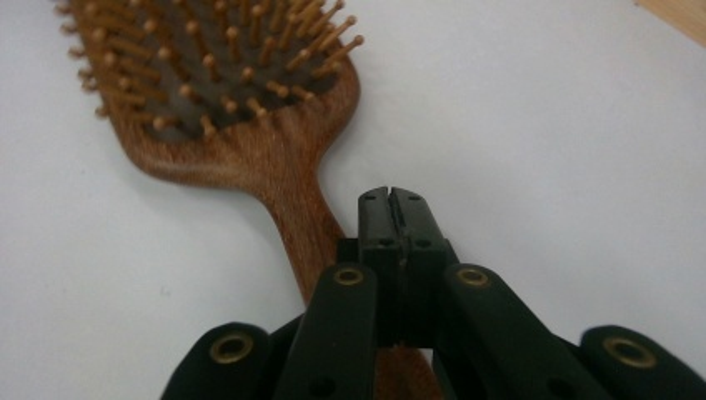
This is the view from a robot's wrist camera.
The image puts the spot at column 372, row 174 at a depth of 132 mm.
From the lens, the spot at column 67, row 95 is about 125 mm away.
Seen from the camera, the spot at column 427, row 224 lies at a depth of 82 mm.
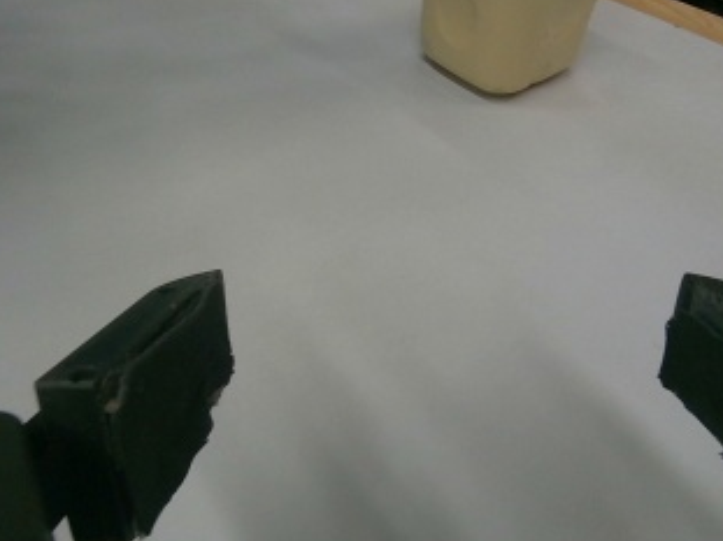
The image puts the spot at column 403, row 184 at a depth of 251 mm.
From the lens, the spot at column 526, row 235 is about 226 mm away.
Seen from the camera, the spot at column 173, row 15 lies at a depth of 378 mm.
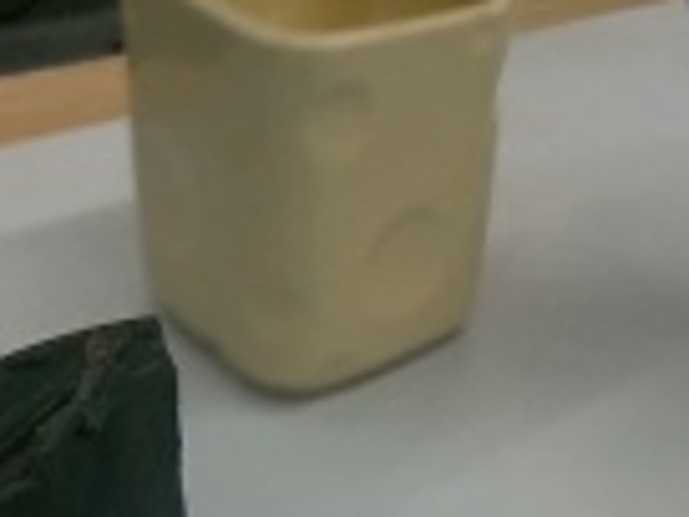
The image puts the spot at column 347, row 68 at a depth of 270 mm.
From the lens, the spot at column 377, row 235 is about 301 mm away.
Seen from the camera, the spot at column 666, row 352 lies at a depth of 351 mm.
